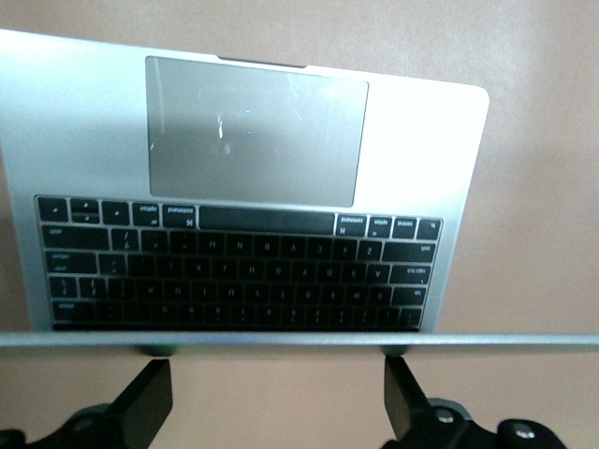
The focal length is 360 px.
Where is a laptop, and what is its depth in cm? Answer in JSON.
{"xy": [194, 192], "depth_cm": 23.6}
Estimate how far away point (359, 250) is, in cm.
26.5
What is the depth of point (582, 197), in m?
0.282
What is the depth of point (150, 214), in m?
0.237
